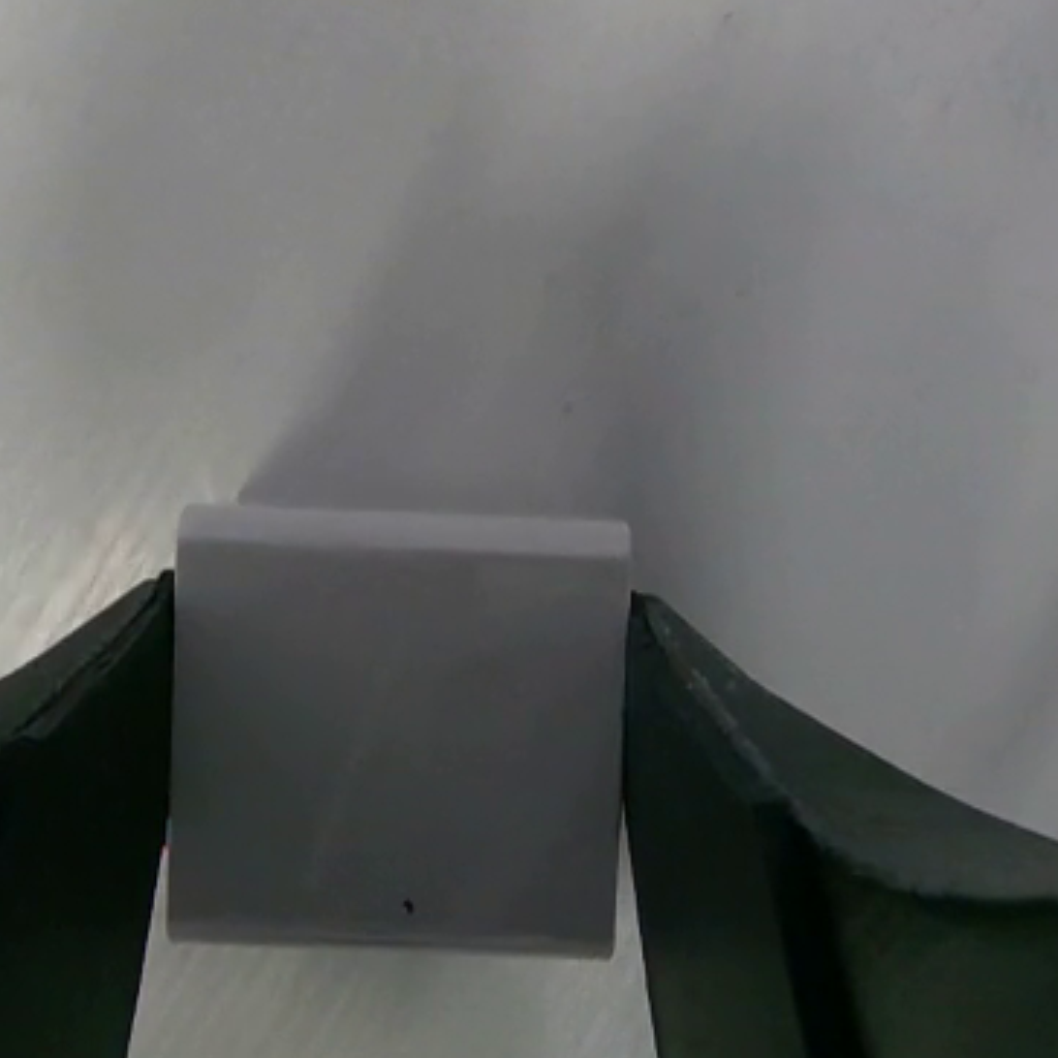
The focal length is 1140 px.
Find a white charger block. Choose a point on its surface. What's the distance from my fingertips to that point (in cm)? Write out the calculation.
Where the fingertips would meet: pixel (406, 614), depth ~ 14.9 cm
White charger block: pixel (402, 681), depth ~ 13.4 cm
Forward = object depth - fingertip depth = 13.4 - 14.9 = -1.5 cm
Right of the fingertips ~ 0.0 cm
Down from the fingertips ~ 0.6 cm
Total distance = sqrt(forward**2 + right**2 + down**2) = sqrt((-1.5)**2 + 0.0**2 + 0.6**2) = 1.6 cm
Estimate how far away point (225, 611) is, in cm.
13.4
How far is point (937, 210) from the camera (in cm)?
17.2
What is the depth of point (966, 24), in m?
0.17
